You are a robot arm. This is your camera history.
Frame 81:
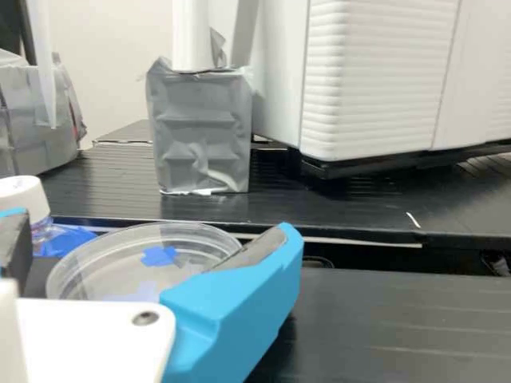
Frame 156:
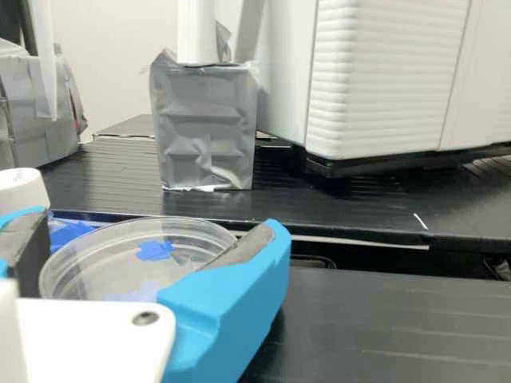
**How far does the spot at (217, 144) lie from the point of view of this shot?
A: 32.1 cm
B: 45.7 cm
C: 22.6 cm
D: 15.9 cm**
A

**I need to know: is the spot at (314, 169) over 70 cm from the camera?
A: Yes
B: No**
B

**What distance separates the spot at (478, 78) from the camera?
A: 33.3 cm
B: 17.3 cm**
A

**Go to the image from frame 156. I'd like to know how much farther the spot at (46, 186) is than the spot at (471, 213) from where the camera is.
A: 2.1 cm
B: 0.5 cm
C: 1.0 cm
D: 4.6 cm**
D

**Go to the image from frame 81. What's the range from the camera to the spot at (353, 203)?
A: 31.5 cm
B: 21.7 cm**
A

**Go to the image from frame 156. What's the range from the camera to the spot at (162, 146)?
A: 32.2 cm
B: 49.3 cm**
A

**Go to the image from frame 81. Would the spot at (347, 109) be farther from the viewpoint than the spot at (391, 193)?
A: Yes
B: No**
B

